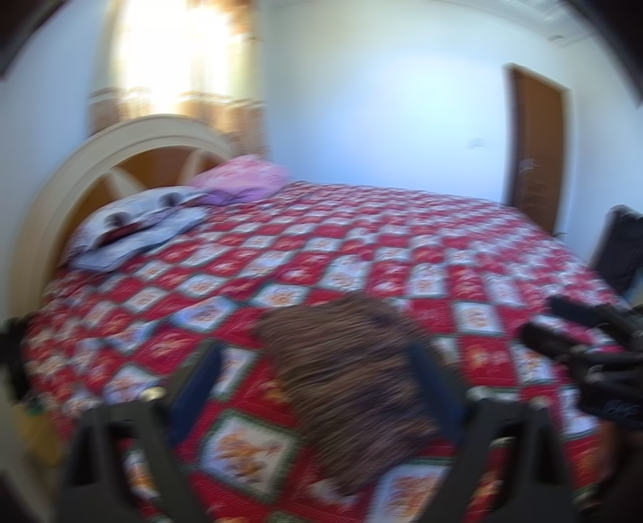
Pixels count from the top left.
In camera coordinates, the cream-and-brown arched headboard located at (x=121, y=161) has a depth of 76.8 centimeters.
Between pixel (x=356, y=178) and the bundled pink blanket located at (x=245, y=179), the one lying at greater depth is pixel (x=356, y=178).
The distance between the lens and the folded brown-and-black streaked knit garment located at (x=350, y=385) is 22.4 centimeters.
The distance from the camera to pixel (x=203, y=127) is 121.7 centimeters.
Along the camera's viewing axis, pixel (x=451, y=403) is 6.6 centimeters out.
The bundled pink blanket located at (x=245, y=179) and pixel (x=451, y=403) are 128.7 centimeters apart.
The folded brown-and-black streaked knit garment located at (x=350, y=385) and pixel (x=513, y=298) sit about 42.4 centimeters from each other.
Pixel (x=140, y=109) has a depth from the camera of 78.8 centimeters.
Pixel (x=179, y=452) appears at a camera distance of 18.3 centimeters.
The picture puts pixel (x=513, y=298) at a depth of 39.3 centimeters.
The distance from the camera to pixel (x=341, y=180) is 234.2 centimeters.
